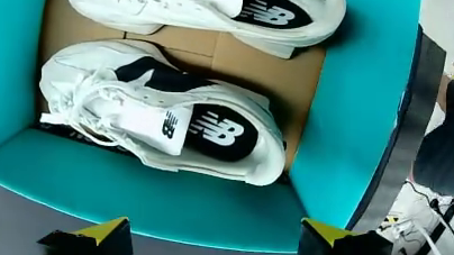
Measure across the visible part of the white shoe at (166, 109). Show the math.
True size ≈ 9.1 cm
Edges: (144, 163), (182, 72)
Apparent size = √((182 − 144)² + (163 − 72)²) = 99 px
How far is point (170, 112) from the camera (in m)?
0.207
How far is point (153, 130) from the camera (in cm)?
20.8
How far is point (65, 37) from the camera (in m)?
0.251
